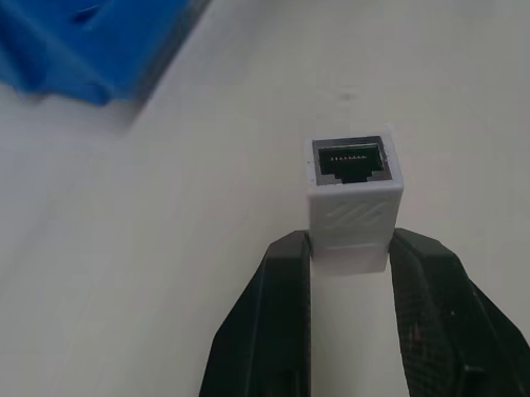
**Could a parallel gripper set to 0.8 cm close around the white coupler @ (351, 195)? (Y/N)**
N.

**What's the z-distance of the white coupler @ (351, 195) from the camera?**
The white coupler @ (351, 195) sits about 8.3 cm away.

